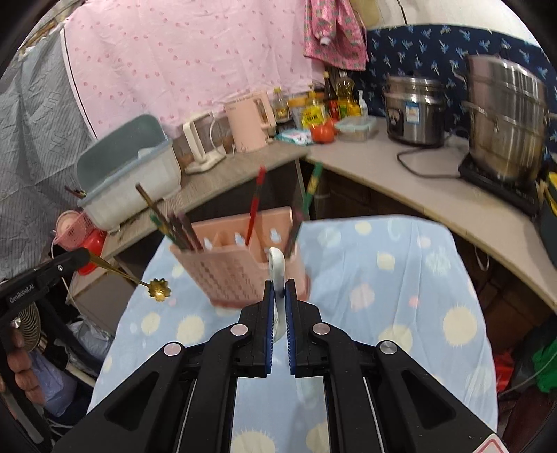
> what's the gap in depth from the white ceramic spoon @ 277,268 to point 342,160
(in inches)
20.8
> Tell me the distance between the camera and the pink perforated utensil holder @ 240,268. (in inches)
11.3
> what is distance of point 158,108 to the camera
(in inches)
26.0
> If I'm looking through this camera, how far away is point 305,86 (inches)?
37.9
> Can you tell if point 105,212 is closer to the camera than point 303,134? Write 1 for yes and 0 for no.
1
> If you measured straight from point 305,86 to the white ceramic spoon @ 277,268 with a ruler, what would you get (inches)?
46.5
